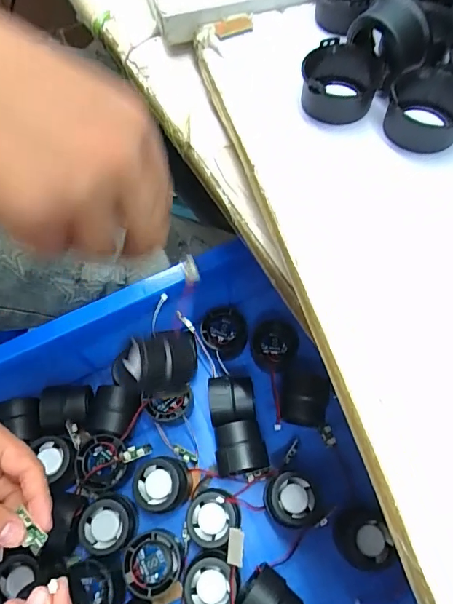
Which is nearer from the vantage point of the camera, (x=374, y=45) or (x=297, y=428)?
(x=374, y=45)

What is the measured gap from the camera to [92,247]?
20.4 centimetres

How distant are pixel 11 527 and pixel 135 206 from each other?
215mm

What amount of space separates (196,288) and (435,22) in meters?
0.303

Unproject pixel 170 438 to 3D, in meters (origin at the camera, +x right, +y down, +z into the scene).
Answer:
(-0.063, 0.155, 0.482)

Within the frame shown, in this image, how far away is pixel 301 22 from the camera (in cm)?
34.8

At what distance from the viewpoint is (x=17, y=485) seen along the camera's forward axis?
0.301 m

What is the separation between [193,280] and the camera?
42.8 cm

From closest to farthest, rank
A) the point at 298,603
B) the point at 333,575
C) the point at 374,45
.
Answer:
the point at 374,45 → the point at 298,603 → the point at 333,575

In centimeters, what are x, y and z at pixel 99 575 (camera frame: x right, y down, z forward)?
(-11.7, 25.3, 39.2)

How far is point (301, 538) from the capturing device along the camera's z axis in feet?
1.414

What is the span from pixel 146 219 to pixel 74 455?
32.6 cm

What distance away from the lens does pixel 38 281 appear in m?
0.457

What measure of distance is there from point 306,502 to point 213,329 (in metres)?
0.201

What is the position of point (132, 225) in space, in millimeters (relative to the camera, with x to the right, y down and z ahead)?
(-47, -38, 215)

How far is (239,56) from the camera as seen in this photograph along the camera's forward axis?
1.117ft

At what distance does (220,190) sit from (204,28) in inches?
5.62

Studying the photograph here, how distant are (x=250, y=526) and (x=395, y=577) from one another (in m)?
0.150

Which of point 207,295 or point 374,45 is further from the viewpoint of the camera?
point 207,295

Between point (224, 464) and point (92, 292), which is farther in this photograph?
point (92, 292)

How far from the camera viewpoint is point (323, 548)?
1.426ft

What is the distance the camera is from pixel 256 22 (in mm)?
341

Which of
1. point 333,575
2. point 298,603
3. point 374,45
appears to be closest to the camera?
point 374,45
